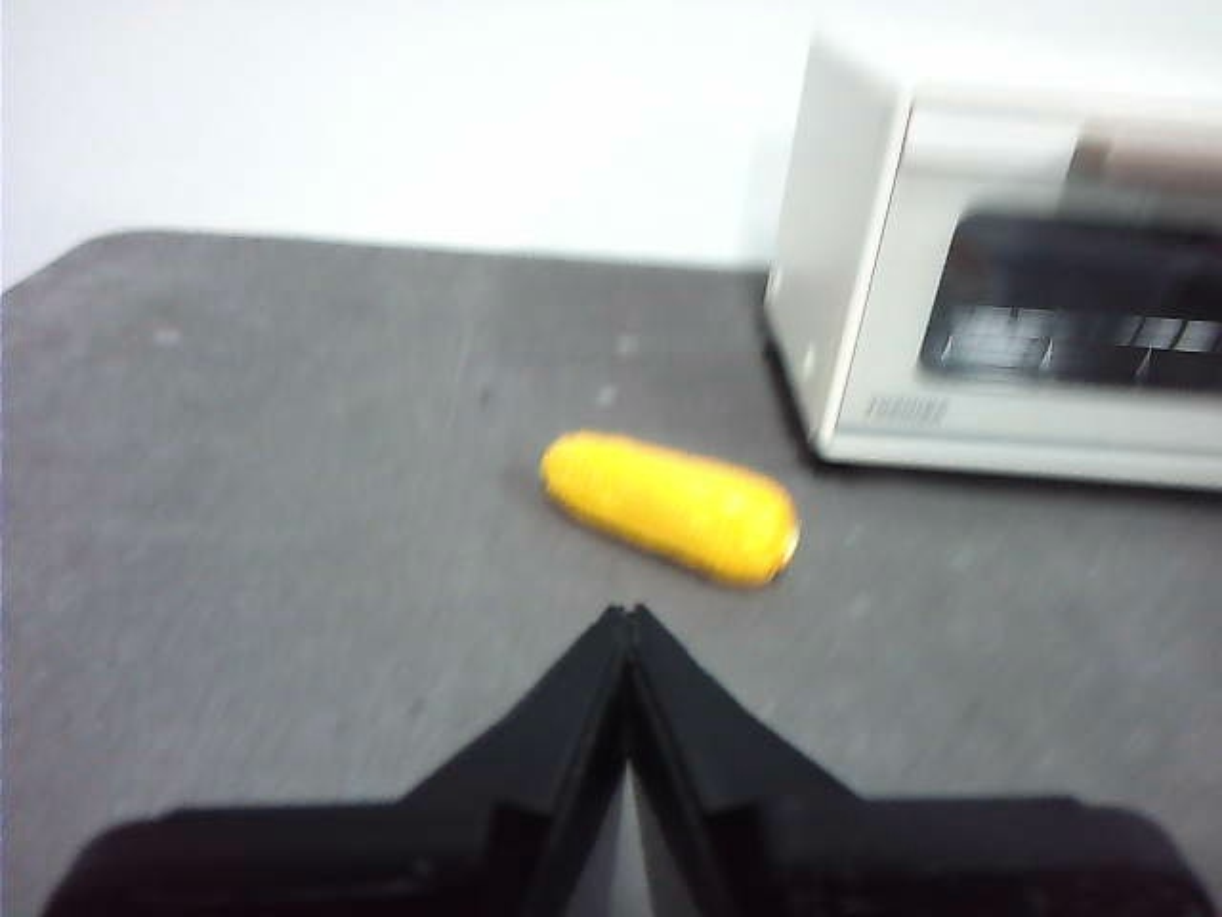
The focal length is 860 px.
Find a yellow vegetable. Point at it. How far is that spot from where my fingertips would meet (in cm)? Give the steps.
Where the fingertips would meet: at (632, 668), depth ~ 12.3 cm
Yellow vegetable: at (671, 507), depth ~ 39.2 cm
Ahead = object depth - fingertip depth = 39.2 - 12.3 = 26.9 cm
Right of the fingertips ~ 2.0 cm
Down from the fingertips ~ -0.8 cm
Distance = sqrt(ahead**2 + right**2 + down**2) = sqrt(26.9**2 + 2.0**2 + (-0.8)**2) = 27.0 cm
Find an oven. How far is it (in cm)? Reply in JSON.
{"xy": [1011, 285], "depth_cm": 40.8}
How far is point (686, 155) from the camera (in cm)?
72.2
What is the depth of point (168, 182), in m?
0.704
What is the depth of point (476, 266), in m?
0.724
